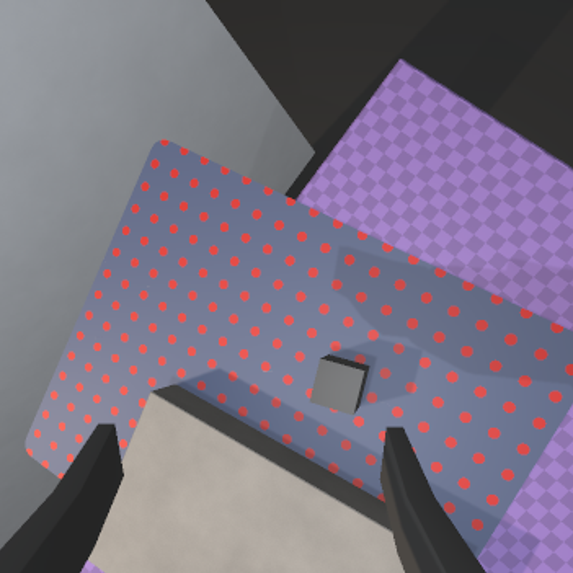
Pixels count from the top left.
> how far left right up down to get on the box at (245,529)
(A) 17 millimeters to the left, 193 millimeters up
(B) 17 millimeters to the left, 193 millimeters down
B
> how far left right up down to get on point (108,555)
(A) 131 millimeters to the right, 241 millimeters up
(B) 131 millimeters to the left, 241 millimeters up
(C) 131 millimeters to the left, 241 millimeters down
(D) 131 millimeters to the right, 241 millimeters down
C
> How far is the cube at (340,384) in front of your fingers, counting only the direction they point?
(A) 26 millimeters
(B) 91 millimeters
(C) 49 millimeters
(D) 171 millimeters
D
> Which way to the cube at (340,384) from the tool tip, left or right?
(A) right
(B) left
A
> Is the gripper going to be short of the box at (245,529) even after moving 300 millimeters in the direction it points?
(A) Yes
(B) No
B
